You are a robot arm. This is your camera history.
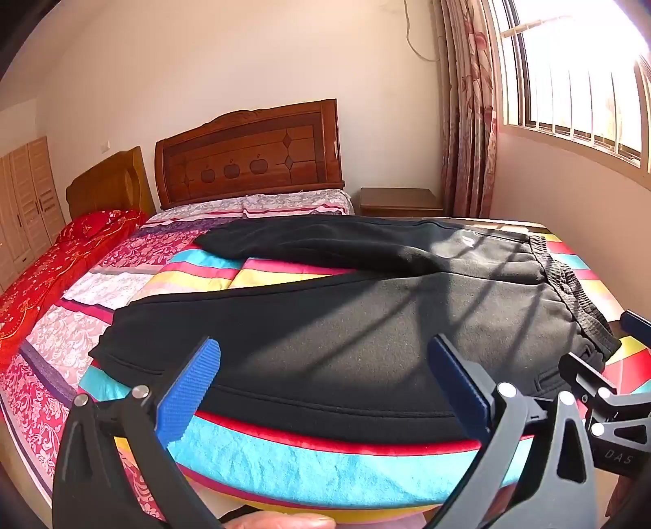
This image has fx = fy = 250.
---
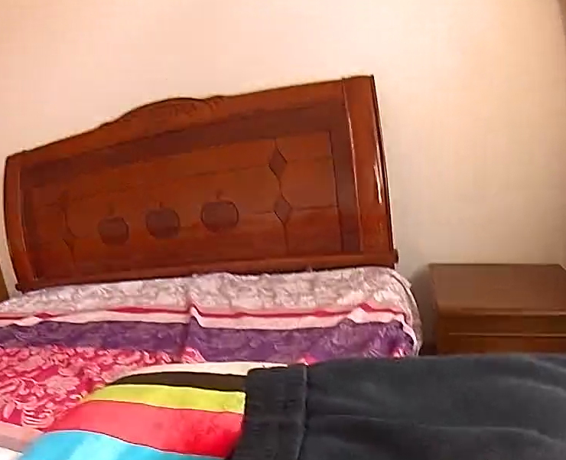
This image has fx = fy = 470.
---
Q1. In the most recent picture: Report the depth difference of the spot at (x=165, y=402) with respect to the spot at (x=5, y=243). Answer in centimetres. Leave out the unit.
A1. -141.0

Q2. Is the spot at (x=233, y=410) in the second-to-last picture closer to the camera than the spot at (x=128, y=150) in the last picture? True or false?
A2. true

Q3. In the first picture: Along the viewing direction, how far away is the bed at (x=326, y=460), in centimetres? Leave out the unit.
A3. 18.3

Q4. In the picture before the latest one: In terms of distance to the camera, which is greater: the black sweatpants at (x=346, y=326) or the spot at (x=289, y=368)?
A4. black sweatpants at (x=346, y=326)

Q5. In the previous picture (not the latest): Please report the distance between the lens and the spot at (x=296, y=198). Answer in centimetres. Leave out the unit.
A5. 148.7

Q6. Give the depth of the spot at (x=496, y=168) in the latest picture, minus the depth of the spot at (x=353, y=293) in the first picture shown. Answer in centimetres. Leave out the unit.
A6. 104.9

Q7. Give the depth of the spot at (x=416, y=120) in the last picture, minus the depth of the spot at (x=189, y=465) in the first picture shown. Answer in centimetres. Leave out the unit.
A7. 127.6

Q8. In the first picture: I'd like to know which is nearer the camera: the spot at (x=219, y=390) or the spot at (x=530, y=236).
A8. spot at (x=219, y=390)

